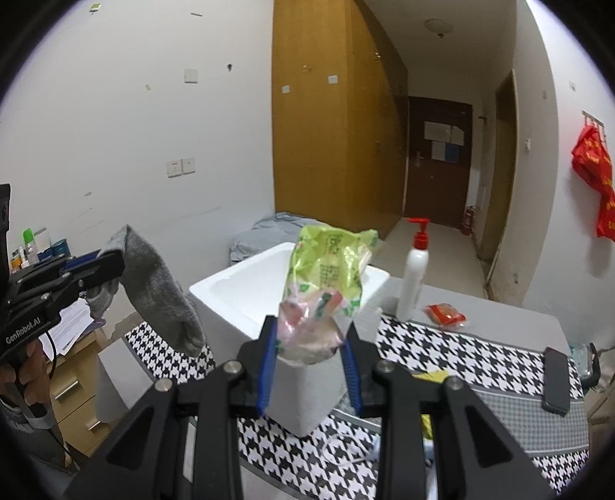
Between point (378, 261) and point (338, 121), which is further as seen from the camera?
point (378, 261)

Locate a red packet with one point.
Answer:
(446, 314)

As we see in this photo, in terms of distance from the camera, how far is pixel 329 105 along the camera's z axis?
1243 mm

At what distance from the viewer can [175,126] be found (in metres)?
0.92

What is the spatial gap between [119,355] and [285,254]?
0.38m

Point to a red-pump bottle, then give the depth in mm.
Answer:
(413, 277), 379 mm

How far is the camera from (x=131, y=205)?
855 millimetres

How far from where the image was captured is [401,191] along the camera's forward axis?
332.6 cm

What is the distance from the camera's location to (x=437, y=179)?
3.15 m

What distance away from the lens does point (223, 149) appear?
1.23 meters

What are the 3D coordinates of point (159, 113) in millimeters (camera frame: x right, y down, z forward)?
(-729, -727, 809)

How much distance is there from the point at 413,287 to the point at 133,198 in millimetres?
1161

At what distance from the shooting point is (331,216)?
1.58 metres

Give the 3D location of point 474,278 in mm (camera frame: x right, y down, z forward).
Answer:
(1676, 167, 1940)

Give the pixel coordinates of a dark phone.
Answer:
(555, 384)

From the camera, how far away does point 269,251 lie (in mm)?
342

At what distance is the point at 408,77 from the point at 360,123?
2613 mm

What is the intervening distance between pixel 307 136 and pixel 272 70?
638 mm

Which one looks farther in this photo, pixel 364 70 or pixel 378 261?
pixel 378 261

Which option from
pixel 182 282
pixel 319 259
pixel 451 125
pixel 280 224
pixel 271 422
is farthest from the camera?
pixel 451 125
